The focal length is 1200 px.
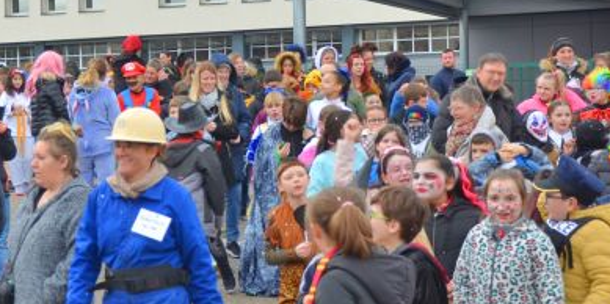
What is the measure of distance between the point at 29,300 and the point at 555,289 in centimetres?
257

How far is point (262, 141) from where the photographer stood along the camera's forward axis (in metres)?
10.4

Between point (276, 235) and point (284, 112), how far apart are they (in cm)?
280

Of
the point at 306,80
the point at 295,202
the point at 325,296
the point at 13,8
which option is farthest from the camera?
the point at 13,8

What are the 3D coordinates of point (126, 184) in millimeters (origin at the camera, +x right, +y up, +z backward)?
(-845, -152, -5663)

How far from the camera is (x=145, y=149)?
569cm

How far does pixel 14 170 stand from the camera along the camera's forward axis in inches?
558

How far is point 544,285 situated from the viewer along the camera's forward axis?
5.46 m

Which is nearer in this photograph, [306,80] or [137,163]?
[137,163]

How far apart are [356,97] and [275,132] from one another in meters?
1.63

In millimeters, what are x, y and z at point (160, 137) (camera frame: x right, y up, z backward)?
(-691, 71, -5742)

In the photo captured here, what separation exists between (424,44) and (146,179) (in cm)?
5165

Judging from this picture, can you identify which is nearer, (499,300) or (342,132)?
(499,300)

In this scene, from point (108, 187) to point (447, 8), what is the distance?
18.9 m

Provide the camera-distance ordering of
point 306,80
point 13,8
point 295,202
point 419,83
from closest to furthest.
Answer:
point 295,202
point 419,83
point 306,80
point 13,8

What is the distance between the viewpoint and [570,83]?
12150 millimetres

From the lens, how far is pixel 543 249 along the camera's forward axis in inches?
215

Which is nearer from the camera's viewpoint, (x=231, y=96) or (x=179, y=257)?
(x=179, y=257)

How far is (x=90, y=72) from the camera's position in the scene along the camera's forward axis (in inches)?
467

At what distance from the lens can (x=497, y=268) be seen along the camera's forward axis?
218 inches

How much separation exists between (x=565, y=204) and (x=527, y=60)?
64.7 ft

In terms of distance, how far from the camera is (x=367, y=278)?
5.03m

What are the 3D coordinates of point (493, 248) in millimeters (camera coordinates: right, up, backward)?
(864, -443, -5563)
